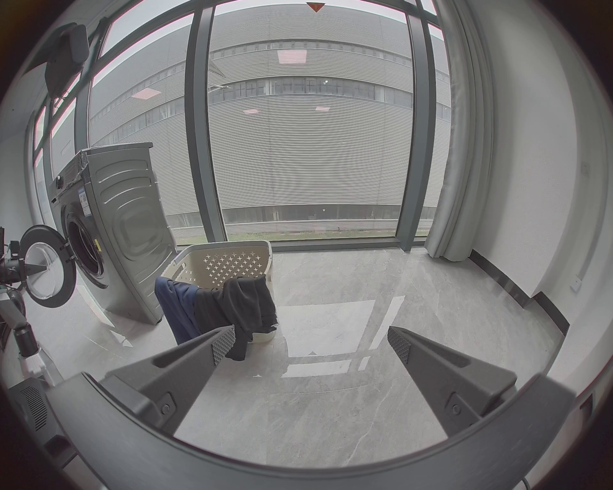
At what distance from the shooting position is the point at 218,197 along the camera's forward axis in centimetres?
111.1

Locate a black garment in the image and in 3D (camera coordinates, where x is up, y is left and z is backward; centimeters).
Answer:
(239, 306), at (-16.8, 18.3, -42.1)

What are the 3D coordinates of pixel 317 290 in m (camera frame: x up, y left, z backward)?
(-0.251, -0.063, -0.903)

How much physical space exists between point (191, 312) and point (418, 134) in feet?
5.187

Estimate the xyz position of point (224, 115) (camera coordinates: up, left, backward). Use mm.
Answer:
(854, 540, -843)

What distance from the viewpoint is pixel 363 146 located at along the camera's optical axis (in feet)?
3.306

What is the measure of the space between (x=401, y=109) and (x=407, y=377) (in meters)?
1.552

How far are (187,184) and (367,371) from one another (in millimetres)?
1531

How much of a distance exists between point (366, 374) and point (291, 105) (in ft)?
4.743

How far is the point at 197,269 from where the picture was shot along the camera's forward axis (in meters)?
0.650

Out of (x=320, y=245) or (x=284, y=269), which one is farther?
(x=320, y=245)

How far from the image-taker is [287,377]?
0.493 metres

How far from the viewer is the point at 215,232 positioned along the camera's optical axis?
1098mm

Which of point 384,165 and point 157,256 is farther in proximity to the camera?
point 384,165

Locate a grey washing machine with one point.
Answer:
(114, 216)

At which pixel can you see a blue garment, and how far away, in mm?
(174, 306), 408 mm

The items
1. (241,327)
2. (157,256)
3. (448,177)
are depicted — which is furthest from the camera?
(448,177)

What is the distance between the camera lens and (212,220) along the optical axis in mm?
1062

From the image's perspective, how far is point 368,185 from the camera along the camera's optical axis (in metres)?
1.143

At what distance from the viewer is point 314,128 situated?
93.7cm

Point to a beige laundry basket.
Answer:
(219, 258)
